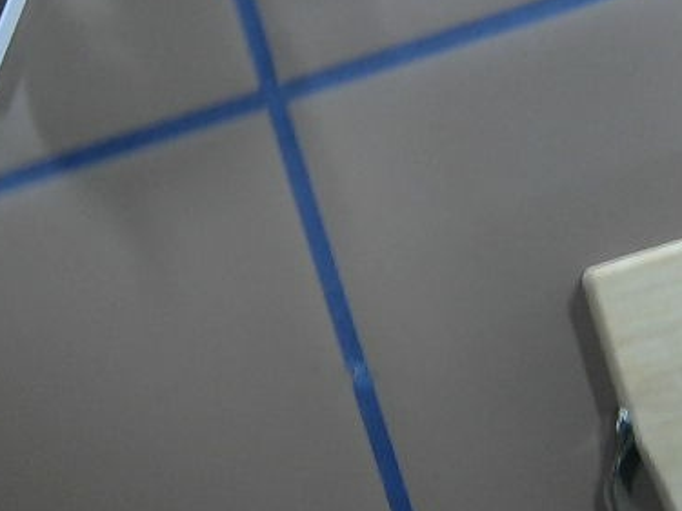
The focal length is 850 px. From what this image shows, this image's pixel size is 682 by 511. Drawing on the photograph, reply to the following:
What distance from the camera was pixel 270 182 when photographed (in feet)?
1.304

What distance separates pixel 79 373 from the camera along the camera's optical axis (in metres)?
0.404

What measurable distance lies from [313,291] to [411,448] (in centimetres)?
8.6

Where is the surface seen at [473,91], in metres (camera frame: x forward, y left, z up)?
(0.392, -0.062, 0.077)

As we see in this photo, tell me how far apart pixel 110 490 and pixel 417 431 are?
0.481 feet

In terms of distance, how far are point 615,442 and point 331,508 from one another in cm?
13.5

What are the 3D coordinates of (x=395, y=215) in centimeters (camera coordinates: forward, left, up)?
(39.5, -2.6, 1.9)

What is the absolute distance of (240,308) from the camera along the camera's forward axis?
15.74 inches

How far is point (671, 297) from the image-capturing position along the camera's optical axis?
1.230 feet

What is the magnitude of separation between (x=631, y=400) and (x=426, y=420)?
0.303ft

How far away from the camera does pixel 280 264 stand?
0.398m

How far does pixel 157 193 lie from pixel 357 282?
10.3cm

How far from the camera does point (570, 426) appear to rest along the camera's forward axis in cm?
39.4

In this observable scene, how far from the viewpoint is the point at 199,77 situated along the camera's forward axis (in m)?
0.398

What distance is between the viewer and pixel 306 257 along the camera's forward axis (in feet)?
1.305

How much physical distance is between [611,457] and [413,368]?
10.0 centimetres

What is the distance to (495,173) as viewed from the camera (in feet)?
1.288

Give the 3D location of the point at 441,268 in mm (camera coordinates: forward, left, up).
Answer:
(395, -47, -6)
